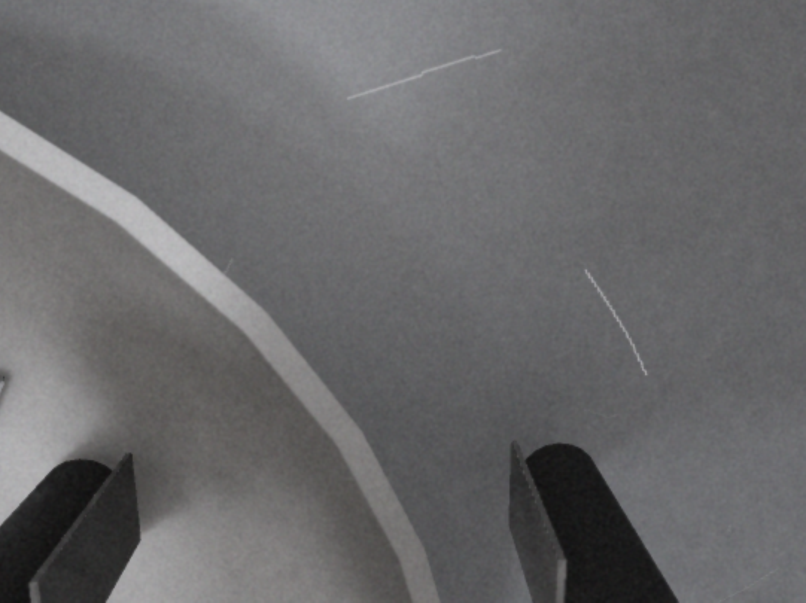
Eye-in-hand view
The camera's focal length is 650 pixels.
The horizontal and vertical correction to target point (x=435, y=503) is 2 cm to the right and 1 cm down.
